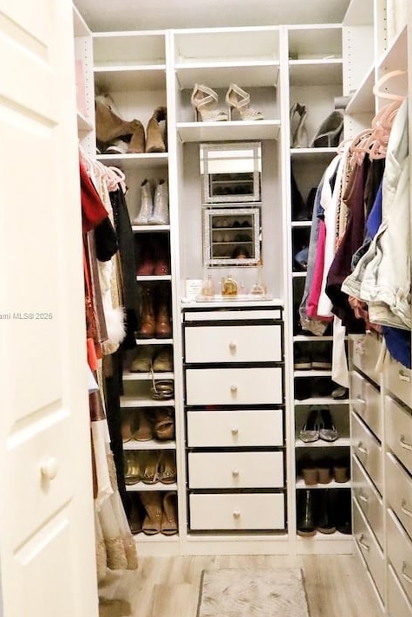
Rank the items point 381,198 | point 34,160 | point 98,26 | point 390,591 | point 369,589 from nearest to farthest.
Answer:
1. point 34,160
2. point 381,198
3. point 390,591
4. point 369,589
5. point 98,26

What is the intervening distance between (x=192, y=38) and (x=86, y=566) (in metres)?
2.32

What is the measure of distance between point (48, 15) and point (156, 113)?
5.13ft

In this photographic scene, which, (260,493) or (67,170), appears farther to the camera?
(260,493)

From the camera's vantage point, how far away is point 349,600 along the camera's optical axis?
2.17 m

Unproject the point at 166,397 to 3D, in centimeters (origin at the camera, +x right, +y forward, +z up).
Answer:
(-19, 265, -43)

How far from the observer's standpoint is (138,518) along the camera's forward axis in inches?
108

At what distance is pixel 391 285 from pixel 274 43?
1.90 metres

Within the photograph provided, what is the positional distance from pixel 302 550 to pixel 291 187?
175cm

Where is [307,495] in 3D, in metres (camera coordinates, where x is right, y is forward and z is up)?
(0.49, 2.63, -0.91)

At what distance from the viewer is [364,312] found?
1.64 meters

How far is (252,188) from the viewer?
2.86 meters

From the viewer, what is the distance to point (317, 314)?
2260 millimetres

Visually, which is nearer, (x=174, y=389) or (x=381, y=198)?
(x=381, y=198)

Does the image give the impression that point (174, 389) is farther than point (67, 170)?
Yes

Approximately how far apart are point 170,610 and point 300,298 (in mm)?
1578

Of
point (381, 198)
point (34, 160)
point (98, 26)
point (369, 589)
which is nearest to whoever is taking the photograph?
point (34, 160)

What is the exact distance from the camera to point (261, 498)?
2585 millimetres

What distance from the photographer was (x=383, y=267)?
1205 mm

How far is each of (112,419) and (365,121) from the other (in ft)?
5.70

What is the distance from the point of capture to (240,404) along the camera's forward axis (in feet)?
8.48

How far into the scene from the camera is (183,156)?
2916 mm

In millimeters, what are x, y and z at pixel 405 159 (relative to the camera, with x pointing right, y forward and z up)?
(444, 1207, 331)
